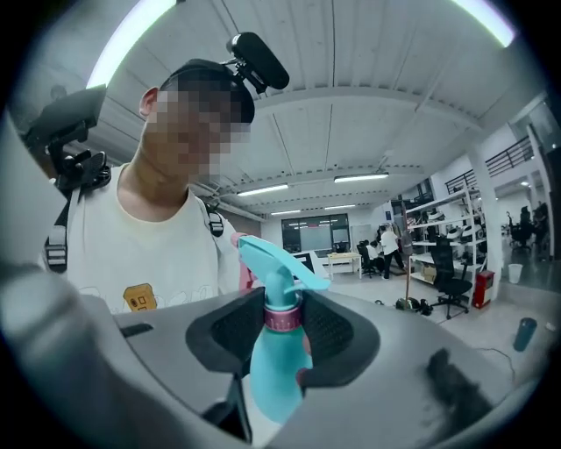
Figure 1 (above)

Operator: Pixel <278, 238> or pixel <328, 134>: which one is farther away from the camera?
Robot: pixel <278, 238>
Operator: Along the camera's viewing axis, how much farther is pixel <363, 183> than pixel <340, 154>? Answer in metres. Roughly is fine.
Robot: 1.4
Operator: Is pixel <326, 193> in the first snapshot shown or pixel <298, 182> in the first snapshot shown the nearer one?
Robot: pixel <298, 182> in the first snapshot shown
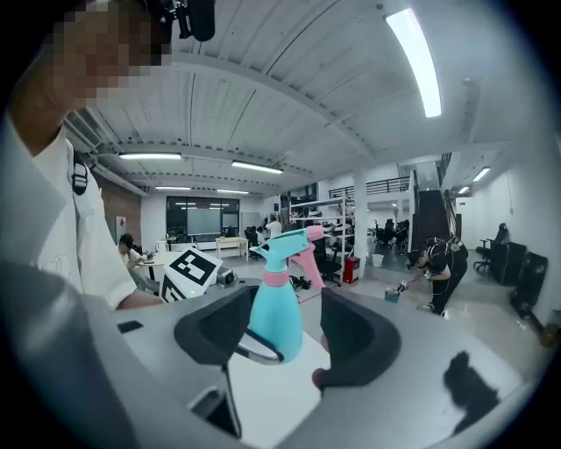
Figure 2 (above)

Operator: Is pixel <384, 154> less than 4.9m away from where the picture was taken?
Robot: yes
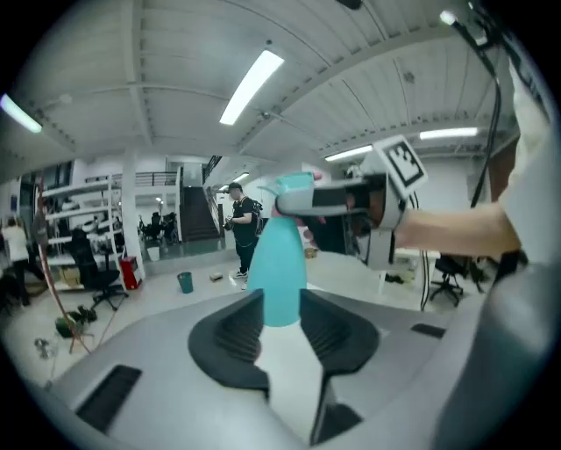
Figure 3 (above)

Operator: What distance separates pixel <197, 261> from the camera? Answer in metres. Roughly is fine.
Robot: 2.7
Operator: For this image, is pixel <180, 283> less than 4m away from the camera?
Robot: yes
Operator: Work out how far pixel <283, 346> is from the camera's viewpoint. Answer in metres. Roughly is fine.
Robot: 0.3
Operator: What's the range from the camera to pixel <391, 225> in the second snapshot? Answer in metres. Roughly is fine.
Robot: 4.9
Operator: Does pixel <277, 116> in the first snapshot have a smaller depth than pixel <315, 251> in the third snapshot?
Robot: yes
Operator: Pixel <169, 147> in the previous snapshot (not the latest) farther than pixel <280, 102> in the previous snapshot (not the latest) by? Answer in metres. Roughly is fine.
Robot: 0.6
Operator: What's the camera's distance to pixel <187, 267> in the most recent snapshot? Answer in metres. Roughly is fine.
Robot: 2.6
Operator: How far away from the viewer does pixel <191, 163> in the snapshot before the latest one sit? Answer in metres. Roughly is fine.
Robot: 3.0
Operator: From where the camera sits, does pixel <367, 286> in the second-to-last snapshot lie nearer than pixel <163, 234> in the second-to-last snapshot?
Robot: yes
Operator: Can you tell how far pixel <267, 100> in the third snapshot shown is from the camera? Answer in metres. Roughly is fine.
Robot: 1.6
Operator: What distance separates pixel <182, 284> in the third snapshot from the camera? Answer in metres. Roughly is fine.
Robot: 1.7
